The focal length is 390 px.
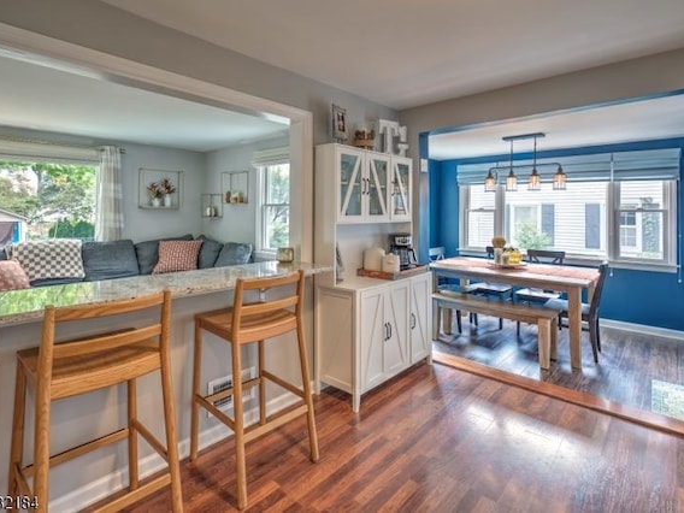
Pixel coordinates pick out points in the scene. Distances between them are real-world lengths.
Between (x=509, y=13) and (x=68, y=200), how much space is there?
5489mm

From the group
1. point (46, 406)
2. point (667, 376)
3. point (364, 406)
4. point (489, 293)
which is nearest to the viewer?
point (46, 406)

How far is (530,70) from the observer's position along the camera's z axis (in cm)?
256

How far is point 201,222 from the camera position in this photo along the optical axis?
634cm

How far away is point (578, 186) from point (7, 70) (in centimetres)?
594

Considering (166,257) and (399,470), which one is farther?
(166,257)

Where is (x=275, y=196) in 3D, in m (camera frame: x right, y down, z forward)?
(-0.89, -0.80, 5.29)

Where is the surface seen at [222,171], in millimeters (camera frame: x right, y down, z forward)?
(-1795, -1278, 5949)

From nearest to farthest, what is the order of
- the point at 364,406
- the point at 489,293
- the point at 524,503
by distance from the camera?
the point at 524,503 < the point at 364,406 < the point at 489,293

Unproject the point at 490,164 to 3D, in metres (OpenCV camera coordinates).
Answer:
(2.27, -1.40, 5.82)

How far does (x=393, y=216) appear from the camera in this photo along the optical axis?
3.18 meters

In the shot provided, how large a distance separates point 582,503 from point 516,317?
2080 millimetres

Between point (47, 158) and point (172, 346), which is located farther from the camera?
point (47, 158)

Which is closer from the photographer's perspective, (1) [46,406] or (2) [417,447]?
(1) [46,406]

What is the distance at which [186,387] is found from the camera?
2195 millimetres

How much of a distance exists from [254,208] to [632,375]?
4632 mm

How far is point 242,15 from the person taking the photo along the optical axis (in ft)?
6.40

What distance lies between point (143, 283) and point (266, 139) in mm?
3631

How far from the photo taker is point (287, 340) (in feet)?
8.85

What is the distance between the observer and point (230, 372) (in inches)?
94.4

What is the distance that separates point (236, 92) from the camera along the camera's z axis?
2.36m

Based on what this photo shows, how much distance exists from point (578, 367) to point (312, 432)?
2626 mm

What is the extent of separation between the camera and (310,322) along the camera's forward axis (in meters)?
2.90
